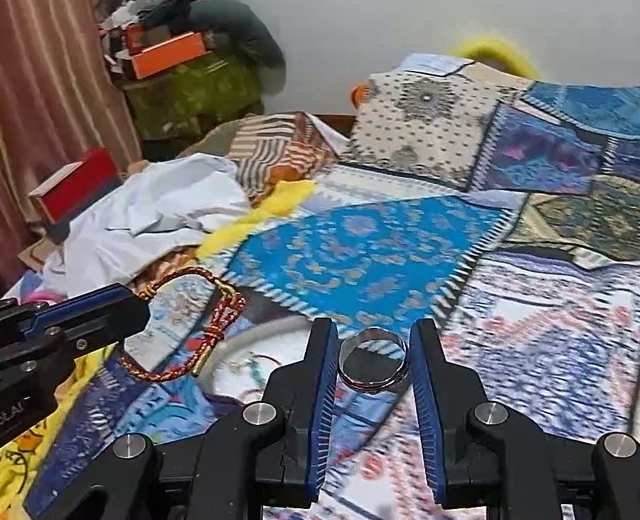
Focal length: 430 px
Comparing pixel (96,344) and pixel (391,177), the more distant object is pixel (391,177).
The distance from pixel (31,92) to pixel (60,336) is 72 inches.
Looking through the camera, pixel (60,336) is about 6 inches away.
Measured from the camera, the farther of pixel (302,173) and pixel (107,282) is pixel (302,173).
